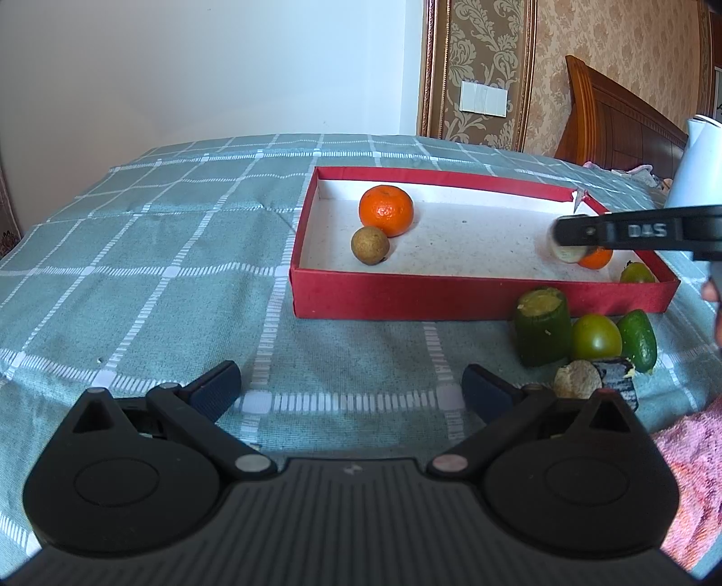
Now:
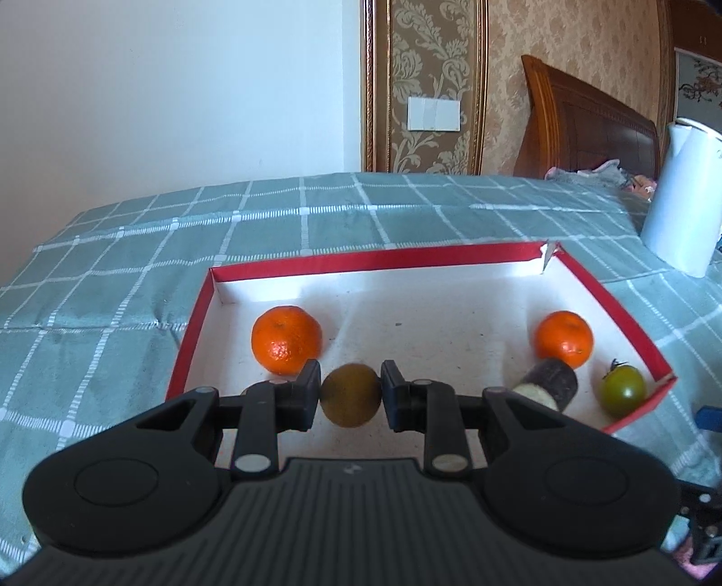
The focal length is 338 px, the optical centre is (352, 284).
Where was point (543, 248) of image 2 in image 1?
[574, 194]
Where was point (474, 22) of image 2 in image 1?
[523, 20]
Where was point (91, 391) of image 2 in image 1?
[198, 247]
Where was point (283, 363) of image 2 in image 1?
[386, 220]
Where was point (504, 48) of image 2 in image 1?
[550, 47]
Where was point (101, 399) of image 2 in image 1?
[210, 251]
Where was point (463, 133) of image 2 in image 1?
[508, 120]
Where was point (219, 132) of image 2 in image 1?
[289, 93]
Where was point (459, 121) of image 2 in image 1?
[505, 109]
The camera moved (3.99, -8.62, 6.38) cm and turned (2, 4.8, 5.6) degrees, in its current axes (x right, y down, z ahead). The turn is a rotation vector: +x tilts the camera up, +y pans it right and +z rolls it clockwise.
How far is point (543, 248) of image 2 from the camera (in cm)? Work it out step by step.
In image 1: (574, 194)
Lens distortion: too large to triangulate
Estimated depth ≈ 29.4 cm
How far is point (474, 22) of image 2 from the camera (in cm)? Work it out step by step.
In image 1: (523, 20)
Lens distortion: too large to triangulate
Estimated depth ≈ 68.9 cm
